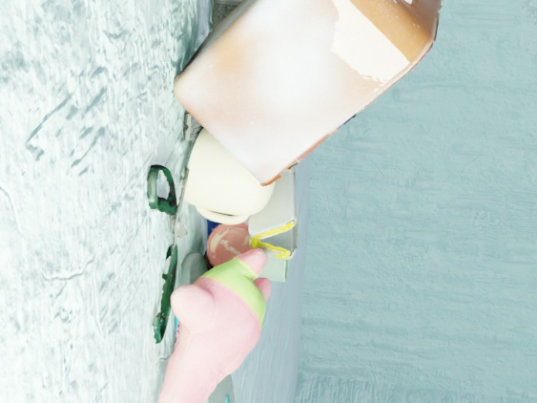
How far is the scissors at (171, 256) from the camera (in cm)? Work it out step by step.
Edges: (154, 164), (161, 341)
Physical size parallel to the image plane ~ 19.0 cm
Apparent size = sqrt((161 - 154)**2 + (341 - 164)**2) = 177 px
Focal length ~ 880 px
Distance = focal length * physical size / apparent size = 880 * 19.0 / 177 = 94.5 cm
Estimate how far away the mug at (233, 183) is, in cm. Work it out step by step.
Edges: (191, 148), (265, 206)
Physical size parallel to the image plane ~ 11.4 cm
Apparent size = sqrt((265 - 191)**2 + (206 - 148)**2) = 94 px
Distance = focal length * physical size / apparent size = 880 * 11.4 / 94 = 106.7 cm
